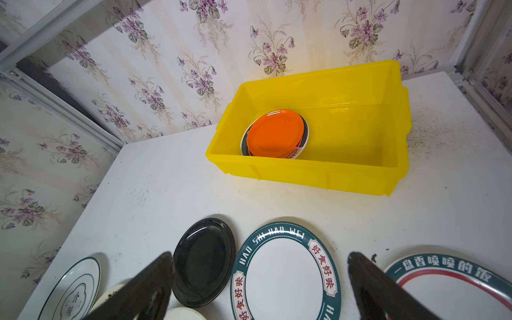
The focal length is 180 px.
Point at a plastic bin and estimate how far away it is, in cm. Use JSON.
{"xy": [351, 102], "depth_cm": 43.7}
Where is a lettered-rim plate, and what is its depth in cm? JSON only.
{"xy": [276, 230], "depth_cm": 34.0}
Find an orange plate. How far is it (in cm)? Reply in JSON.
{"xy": [274, 135], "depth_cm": 46.6}
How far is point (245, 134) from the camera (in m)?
0.50
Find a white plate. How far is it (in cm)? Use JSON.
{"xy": [70, 300], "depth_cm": 44.9}
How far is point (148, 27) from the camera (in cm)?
47.2
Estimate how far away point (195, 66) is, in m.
0.53
